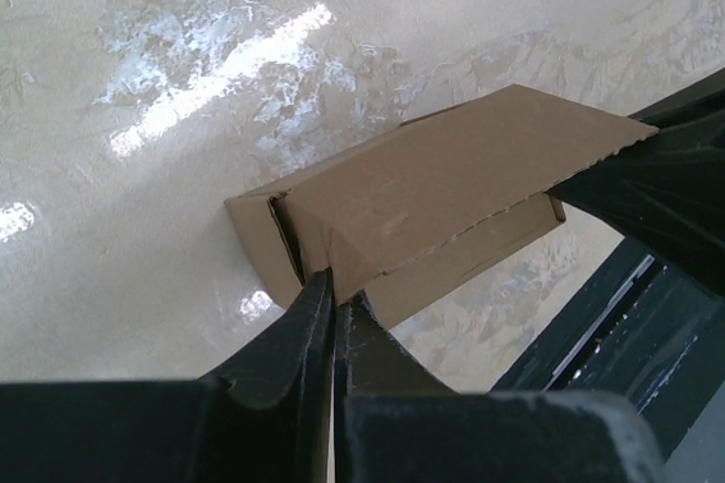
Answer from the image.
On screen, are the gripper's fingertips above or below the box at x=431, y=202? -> below
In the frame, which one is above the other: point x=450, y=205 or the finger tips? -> point x=450, y=205
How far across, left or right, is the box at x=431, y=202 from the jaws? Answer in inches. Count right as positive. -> +1.0
